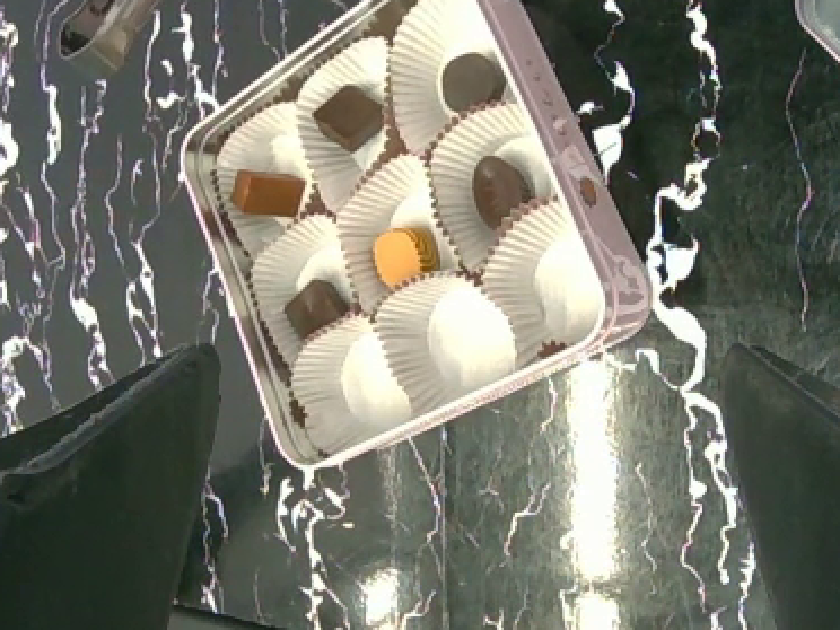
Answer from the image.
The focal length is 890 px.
gripper too close to the square box at 619,326. which way should it move sideways, left or right?
left
If we drive the gripper forward 0.074 m, do the fingertips stop short of the point where they'd be even with the square box at 619,326?
yes
